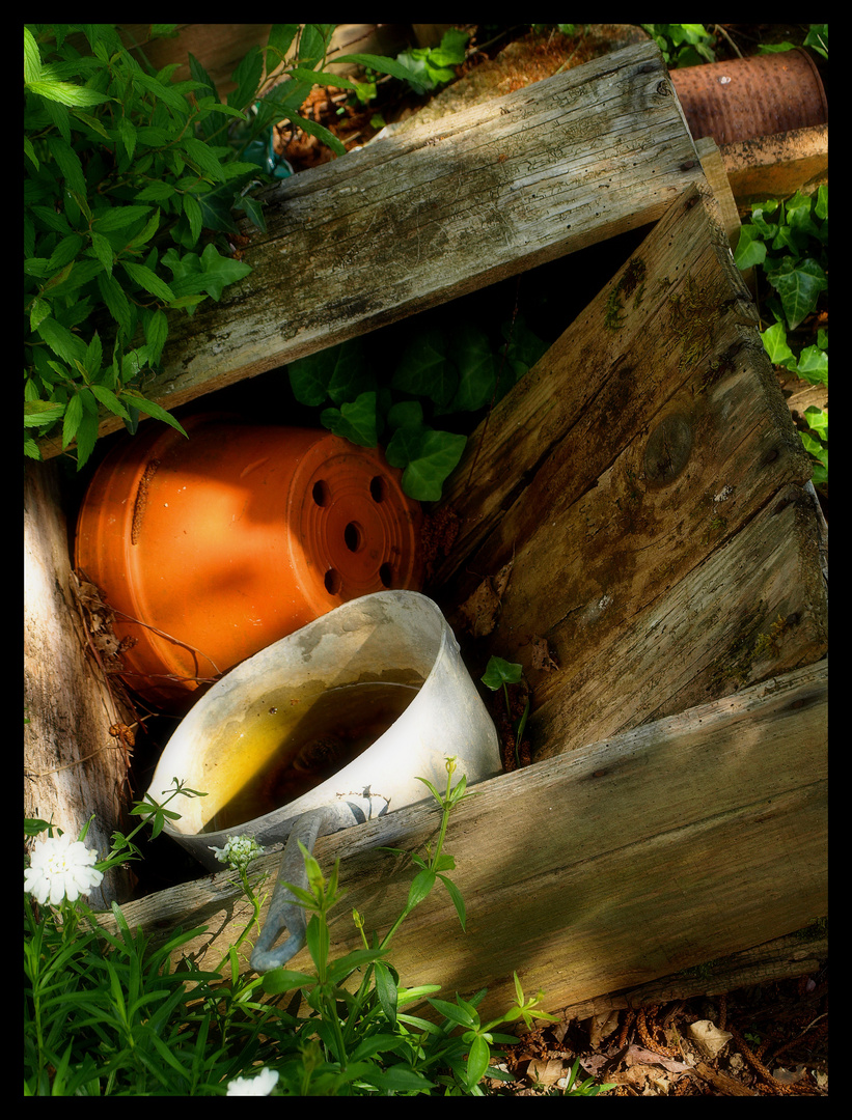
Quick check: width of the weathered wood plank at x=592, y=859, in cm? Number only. 12
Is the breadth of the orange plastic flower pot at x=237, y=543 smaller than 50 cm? yep
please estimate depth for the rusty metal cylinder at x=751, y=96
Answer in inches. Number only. 26
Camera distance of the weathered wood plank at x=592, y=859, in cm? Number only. 46
